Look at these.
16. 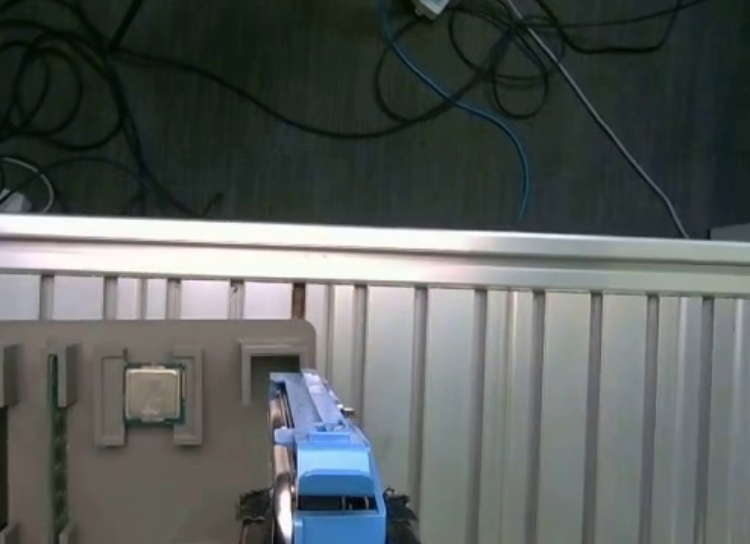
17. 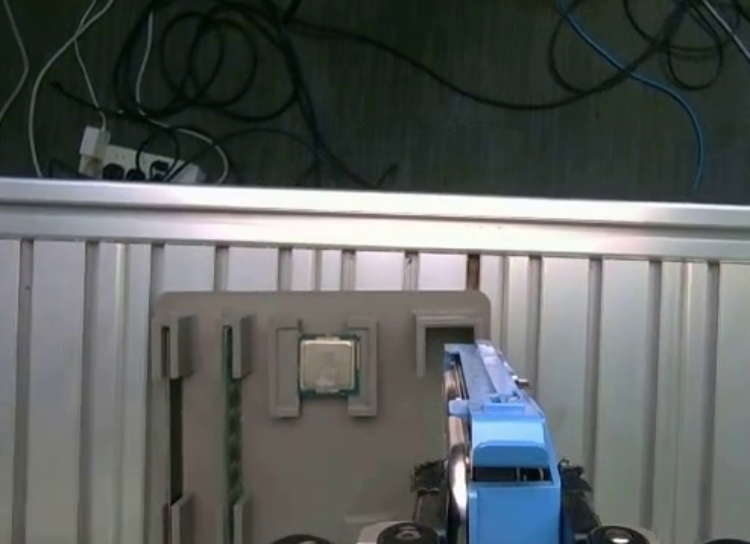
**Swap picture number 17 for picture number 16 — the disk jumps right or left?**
left

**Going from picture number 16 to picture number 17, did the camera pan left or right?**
left

